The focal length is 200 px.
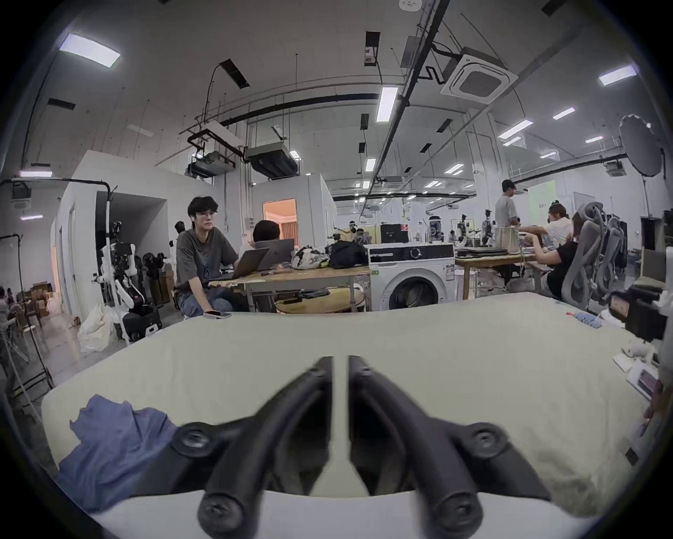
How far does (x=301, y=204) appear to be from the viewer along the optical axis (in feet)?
19.578

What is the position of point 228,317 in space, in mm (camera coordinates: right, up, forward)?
(-590, -258, 965)

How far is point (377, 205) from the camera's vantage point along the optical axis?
8058 millimetres

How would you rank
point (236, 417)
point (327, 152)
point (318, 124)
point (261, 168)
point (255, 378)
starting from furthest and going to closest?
point (327, 152), point (318, 124), point (261, 168), point (255, 378), point (236, 417)

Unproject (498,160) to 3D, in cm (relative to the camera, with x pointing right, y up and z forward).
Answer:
(522.7, 353.5, 440.0)

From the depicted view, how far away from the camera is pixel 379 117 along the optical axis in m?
3.253

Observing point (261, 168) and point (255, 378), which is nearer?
point (255, 378)

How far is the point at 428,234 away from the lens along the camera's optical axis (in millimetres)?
1241

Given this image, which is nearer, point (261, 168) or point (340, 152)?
point (261, 168)

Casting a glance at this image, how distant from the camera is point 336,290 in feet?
6.421

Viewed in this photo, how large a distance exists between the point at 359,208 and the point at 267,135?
4.672 m

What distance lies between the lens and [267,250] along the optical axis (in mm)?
1376

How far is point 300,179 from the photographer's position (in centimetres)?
586.8

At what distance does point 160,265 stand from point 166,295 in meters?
0.676

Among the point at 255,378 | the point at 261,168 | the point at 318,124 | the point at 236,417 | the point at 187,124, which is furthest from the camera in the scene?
the point at 318,124

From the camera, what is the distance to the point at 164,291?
3223 millimetres

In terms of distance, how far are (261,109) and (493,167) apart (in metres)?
6.696

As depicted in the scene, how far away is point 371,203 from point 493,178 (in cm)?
490.6

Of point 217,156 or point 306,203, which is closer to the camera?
point 217,156

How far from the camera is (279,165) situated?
15.882 ft

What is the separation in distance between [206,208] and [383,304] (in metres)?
1.359

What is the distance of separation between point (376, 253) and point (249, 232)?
5.551 metres

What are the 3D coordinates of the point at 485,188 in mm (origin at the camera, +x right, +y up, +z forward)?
(4706, 2572, 4838)
